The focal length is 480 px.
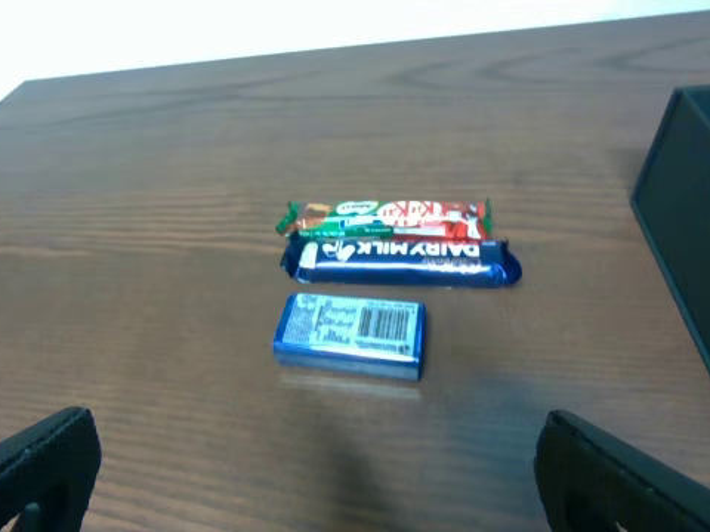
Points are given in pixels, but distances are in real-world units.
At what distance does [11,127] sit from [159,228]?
327 mm

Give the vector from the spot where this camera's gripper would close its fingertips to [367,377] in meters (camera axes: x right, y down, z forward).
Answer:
(0.016, 0.026, 0.163)

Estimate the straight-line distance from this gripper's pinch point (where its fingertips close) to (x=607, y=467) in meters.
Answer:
0.051

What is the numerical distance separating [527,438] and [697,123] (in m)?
0.183

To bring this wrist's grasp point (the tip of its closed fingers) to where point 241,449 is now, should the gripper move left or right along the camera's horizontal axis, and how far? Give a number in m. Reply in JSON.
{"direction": "left", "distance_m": 0.047}

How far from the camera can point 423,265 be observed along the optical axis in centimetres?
29.0

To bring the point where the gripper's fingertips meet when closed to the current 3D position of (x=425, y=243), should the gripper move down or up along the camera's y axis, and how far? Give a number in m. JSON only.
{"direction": "up", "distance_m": 0.048}

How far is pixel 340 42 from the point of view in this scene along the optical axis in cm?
57.6

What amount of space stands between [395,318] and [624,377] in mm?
115

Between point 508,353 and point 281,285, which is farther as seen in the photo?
point 281,285

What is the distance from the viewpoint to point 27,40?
0.592m

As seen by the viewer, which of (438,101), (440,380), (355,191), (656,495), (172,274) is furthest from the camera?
(438,101)

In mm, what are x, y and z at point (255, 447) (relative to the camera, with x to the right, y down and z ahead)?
(-50, 90, 235)

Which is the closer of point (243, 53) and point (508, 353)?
point (508, 353)

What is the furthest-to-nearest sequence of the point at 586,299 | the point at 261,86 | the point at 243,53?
the point at 243,53
the point at 261,86
the point at 586,299

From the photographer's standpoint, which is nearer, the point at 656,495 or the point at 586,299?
the point at 656,495

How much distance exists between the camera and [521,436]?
229 mm

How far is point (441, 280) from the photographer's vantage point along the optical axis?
291mm

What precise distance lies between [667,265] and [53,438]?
31.3cm

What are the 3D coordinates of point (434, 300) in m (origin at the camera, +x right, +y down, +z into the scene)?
(0.046, 0.020, 0.290)

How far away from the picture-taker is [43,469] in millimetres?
75

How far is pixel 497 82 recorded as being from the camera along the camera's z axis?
1.534 feet

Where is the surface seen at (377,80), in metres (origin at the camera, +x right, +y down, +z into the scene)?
(0.023, -0.192, 0.499)

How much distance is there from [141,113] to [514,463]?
1.620 ft

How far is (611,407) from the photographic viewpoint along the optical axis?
23.6 centimetres

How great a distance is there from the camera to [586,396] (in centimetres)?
24.1

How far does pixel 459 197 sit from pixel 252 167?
17.6 cm
